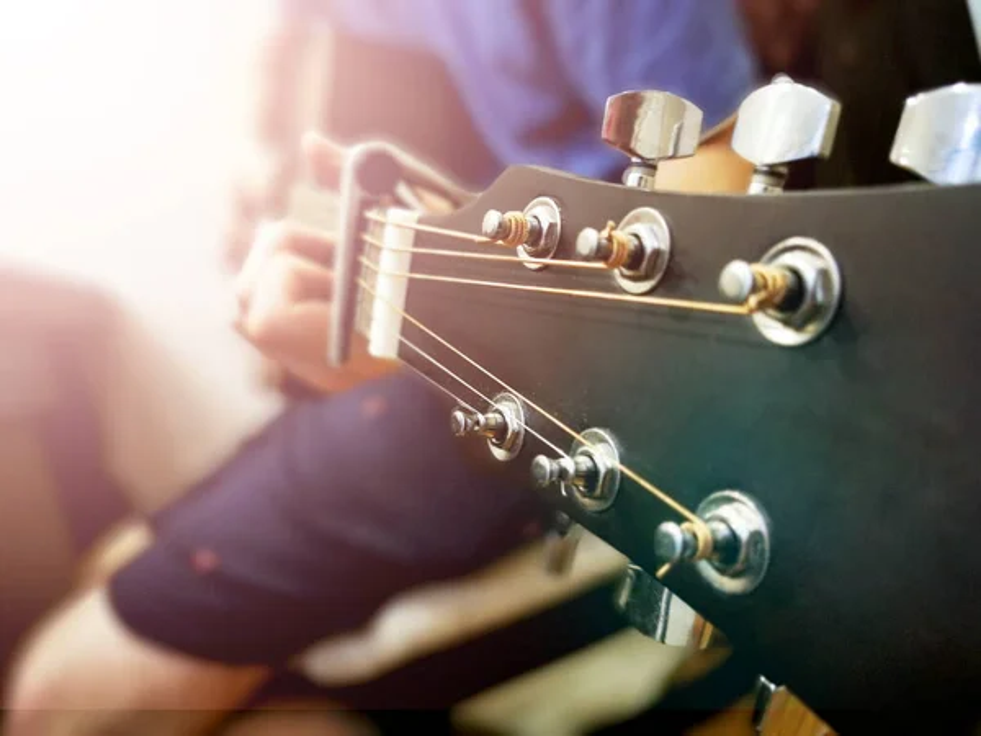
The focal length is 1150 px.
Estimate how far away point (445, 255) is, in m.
0.273
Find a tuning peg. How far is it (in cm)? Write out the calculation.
Position in the image: (783, 130)
Edges: (749, 192), (816, 90)
Apparent span = √((816 − 749)² + (192 − 90)²) = 122 px
True span ≈ 2.1 cm
Depth = focal length × true span ÷ apparent span = 1150 × 2.1 ÷ 122 = 19.8 cm
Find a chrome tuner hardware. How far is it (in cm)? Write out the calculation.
Position in the image: (787, 290)
Edges: (720, 283), (841, 295)
Apparent span = √((841 − 720)² + (295 − 283)²) = 122 px
True span ≈ 2.0 cm
Depth = focal length × true span ÷ apparent span = 1150 × 2.0 ÷ 122 = 18.9 cm
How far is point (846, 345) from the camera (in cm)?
18.4
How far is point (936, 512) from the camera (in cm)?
17.9
